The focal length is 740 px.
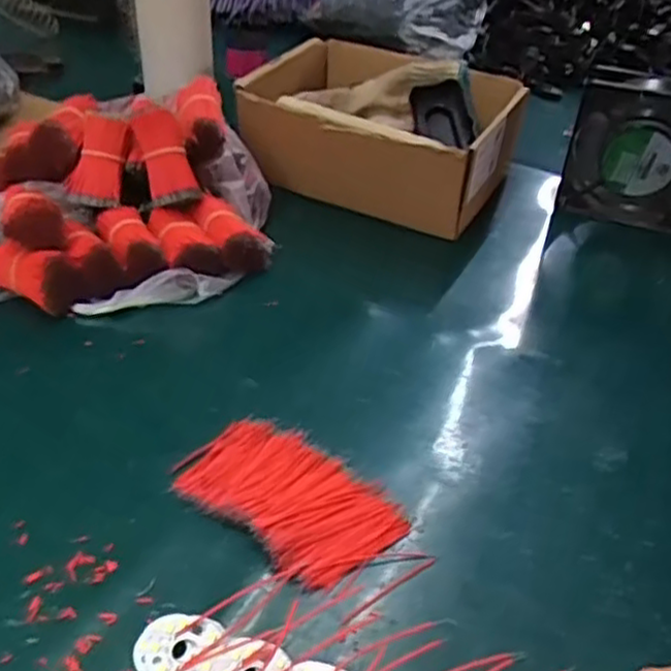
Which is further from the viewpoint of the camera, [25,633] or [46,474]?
[46,474]

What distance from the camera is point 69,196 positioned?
55.0 centimetres

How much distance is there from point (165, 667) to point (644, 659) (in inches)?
8.38

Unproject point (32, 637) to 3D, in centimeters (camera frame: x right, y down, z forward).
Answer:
(-13.3, 13.2, 32.2)

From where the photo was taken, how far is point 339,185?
0.633 meters

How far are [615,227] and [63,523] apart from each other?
522mm

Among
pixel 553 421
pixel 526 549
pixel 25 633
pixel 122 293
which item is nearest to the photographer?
pixel 25 633

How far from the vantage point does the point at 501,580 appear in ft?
1.175

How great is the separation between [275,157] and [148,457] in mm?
326

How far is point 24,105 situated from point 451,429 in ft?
1.879

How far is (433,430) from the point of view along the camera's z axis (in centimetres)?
43.8

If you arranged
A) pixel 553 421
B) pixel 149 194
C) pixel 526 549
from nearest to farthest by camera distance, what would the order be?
pixel 526 549
pixel 553 421
pixel 149 194

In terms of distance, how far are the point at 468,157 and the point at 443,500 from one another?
0.284 metres

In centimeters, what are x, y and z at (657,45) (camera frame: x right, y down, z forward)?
(42.4, -38.1, 97.5)

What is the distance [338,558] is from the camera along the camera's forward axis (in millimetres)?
360

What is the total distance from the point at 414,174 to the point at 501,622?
0.366 meters

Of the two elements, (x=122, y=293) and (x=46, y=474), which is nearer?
(x=46, y=474)

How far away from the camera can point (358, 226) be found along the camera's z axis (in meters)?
0.635

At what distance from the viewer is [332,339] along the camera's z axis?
51.5 centimetres

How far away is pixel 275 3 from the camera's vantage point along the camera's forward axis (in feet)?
3.376

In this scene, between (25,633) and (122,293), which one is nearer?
(25,633)

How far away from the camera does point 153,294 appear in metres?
0.518

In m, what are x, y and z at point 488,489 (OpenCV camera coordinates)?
(0.085, 0.085, 0.403)
